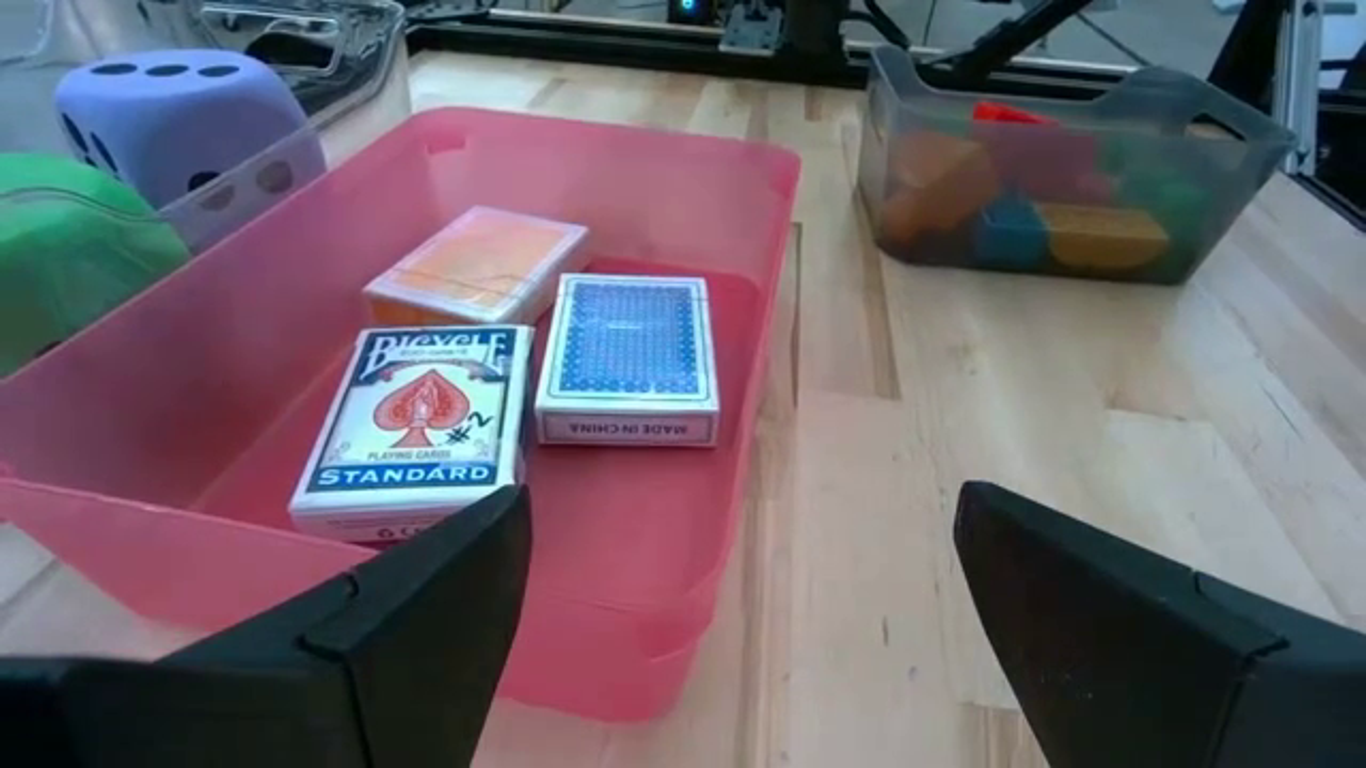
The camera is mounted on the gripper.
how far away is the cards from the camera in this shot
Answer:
26.9 cm
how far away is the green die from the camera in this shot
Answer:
19.7 cm
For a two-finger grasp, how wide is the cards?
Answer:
6.5 cm
